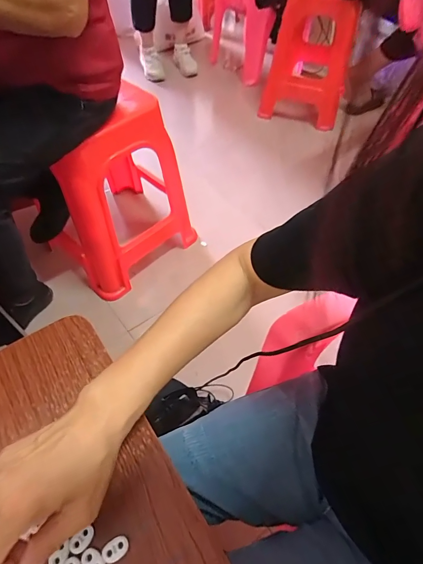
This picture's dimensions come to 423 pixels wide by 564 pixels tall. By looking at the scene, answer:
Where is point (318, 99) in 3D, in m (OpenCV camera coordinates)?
(0.452, -0.772, 1.529)

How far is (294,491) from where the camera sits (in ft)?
1.37

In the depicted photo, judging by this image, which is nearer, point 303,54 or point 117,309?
point 117,309

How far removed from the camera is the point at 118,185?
1.28m

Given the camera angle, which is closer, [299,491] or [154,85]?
[299,491]

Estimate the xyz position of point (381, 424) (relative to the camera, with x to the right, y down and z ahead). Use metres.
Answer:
(0.215, 0.182, 0.435)

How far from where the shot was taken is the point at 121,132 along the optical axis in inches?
31.95

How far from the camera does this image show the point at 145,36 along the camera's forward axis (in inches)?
68.60

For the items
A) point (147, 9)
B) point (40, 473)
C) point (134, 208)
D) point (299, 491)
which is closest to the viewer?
point (40, 473)

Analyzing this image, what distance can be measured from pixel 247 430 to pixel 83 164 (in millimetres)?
654

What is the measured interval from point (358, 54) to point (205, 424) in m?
1.72

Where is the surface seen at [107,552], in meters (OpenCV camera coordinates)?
(-0.089, 0.231, 0.280)

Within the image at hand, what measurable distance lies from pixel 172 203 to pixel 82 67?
1.404ft

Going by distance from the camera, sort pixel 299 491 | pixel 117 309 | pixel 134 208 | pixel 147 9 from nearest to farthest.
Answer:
pixel 299 491
pixel 117 309
pixel 134 208
pixel 147 9

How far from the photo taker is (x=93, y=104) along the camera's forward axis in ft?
2.25

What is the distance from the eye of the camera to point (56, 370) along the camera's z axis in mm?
381

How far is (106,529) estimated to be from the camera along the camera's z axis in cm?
29.5

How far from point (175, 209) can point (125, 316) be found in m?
0.35

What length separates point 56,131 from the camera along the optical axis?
26.36 inches

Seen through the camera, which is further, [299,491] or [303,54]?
[303,54]

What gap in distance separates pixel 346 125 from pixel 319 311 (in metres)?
1.45

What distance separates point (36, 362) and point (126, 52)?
2238 millimetres

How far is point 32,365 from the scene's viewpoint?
0.38m
